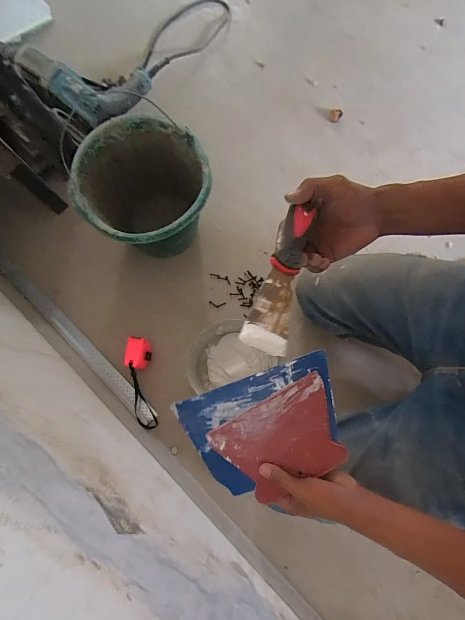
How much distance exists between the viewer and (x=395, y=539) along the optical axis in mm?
302

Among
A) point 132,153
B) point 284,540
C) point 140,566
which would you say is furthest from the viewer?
point 132,153

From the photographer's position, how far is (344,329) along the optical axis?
23.63 inches

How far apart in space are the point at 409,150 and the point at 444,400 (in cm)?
79.1

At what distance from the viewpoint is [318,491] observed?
342 millimetres

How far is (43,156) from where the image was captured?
842 millimetres

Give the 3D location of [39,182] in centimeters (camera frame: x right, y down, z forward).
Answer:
(-41.0, -25.3, 75.1)

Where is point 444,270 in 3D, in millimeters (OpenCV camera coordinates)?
(347, -55, 504)

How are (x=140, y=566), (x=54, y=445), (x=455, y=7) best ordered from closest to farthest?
(x=140, y=566) → (x=54, y=445) → (x=455, y=7)

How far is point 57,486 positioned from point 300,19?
122.0 cm

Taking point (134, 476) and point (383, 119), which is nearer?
point (134, 476)

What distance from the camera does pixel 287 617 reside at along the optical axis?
1.332ft

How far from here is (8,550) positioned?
0.19 m

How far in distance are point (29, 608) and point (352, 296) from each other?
22.60 inches

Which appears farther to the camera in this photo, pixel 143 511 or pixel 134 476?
pixel 134 476

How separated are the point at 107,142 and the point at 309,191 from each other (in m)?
0.53

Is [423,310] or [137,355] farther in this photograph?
[137,355]

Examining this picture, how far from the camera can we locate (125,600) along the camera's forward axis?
8.74 inches

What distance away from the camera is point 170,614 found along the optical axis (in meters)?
0.24

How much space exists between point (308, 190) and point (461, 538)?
42.8 centimetres

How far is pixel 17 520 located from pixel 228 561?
0.35 m

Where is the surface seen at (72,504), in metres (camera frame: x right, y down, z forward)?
(-0.157, 0.194, 0.278)

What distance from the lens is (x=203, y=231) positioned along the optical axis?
81.4 centimetres
